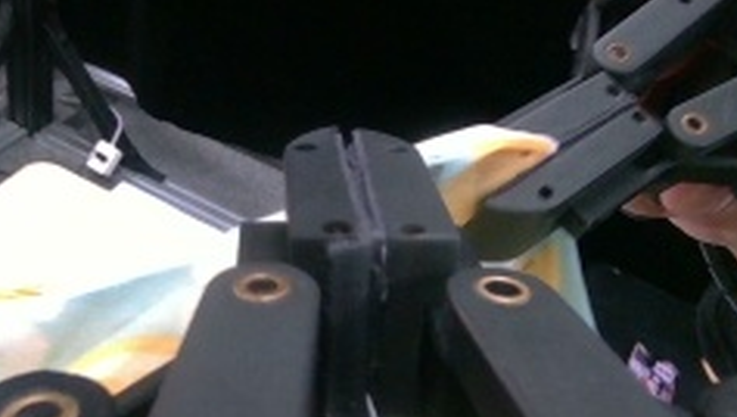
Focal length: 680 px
Of the spot at pixel (489, 396) and the spot at pixel (393, 278), the one nearer the lens is the spot at pixel (489, 396).
Of the spot at pixel (306, 166) and the spot at pixel (362, 250), the one nearer the lens is the spot at pixel (362, 250).
Of the spot at pixel (138, 119) and the spot at pixel (331, 23), the one nearer the lens is the spot at pixel (331, 23).
Straight-line distance, the spot at pixel (337, 250) to the spot at pixel (393, 278): 0.9 cm.
The real-world distance between the spot at pixel (362, 250) and the spot at pixel (489, 396) is approximately 2.6 cm.
The photo places the spot at pixel (337, 250) at a depth of 8.8 cm.
